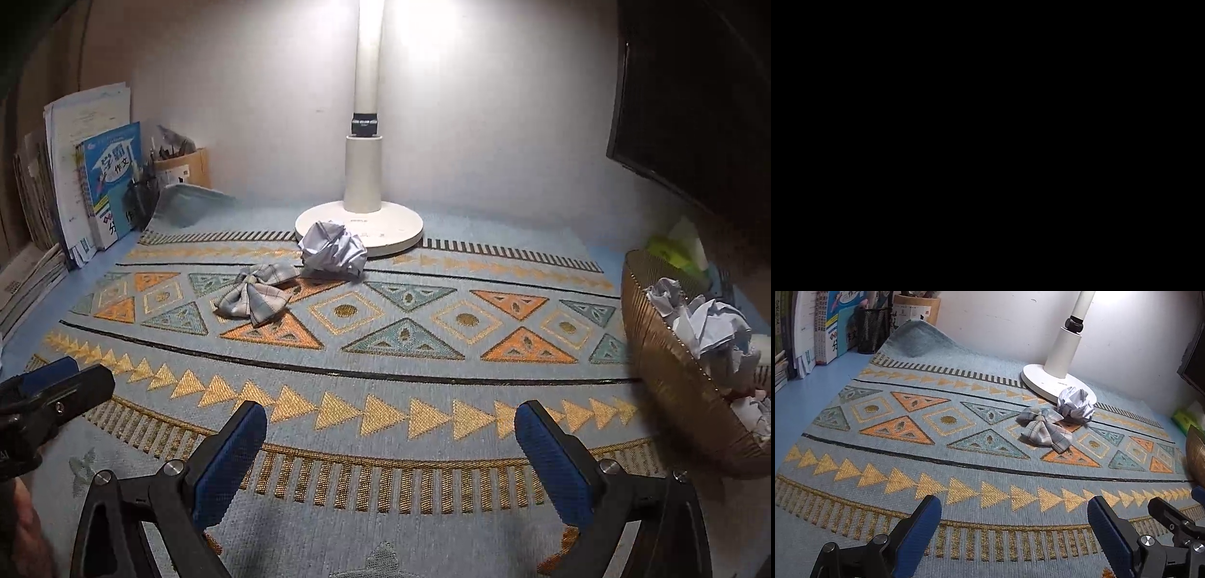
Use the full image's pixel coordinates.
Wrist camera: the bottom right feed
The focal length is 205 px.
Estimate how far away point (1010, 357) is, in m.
0.430
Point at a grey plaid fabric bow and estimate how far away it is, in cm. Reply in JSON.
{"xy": [1043, 428], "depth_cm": 24.3}
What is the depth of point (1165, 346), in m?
0.416
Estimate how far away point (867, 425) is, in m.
0.180
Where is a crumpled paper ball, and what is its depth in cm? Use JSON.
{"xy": [1076, 404], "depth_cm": 27.8}
